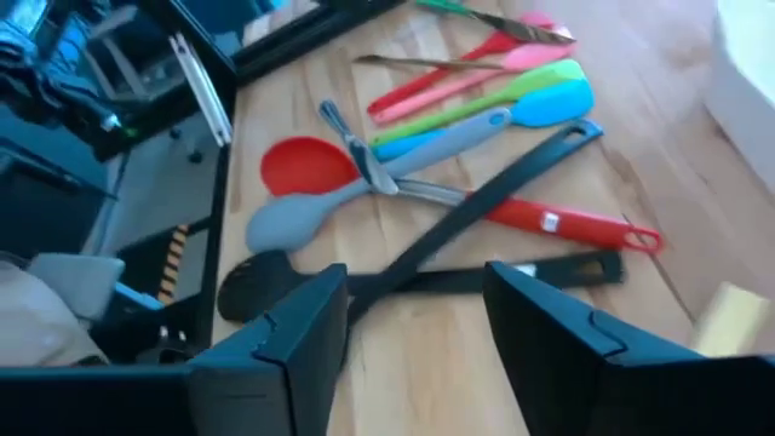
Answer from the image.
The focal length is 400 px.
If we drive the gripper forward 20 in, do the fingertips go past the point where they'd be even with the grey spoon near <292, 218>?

Yes

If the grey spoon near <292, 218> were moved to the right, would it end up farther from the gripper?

No

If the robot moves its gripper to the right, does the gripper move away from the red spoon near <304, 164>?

Yes

